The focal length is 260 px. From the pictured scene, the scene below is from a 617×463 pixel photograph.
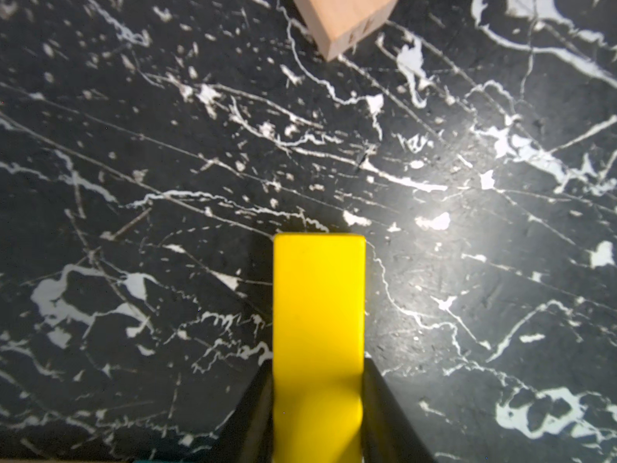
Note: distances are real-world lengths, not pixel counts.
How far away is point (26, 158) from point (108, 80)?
3.7 centimetres

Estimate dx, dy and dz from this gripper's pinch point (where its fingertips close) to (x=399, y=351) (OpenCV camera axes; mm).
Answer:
(33, -2, 10)

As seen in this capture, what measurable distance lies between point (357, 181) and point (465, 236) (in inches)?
1.90

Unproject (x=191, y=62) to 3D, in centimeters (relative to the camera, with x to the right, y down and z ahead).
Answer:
(-3.9, -5.3, 8.7)

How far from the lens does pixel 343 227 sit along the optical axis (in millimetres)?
97

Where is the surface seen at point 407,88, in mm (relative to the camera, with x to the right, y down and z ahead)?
(36, -48, 91)

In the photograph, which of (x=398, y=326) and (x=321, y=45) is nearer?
(x=321, y=45)

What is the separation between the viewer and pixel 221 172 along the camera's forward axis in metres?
0.093

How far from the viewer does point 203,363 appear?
4.09 inches

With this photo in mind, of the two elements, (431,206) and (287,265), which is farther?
(431,206)

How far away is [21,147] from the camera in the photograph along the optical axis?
9.0cm

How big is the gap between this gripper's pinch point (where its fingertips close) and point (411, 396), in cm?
4.5

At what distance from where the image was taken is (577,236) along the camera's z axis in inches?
4.01

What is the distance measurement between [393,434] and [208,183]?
0.293ft

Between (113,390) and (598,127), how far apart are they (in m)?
0.211

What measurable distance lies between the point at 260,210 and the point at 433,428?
0.115 m

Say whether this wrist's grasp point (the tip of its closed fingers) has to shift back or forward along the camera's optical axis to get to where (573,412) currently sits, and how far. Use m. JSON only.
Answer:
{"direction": "forward", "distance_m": 0.018}

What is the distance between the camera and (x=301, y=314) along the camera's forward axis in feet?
0.258

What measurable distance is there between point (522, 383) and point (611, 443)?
0.190 ft

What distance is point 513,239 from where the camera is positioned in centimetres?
10.1

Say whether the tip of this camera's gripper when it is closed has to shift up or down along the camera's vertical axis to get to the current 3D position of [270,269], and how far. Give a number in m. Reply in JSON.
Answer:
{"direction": "up", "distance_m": 0.035}

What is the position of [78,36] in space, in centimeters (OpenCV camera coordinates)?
(-7.4, -5.9, 8.5)

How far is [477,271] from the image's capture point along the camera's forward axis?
102 mm

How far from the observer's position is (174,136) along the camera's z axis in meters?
0.091
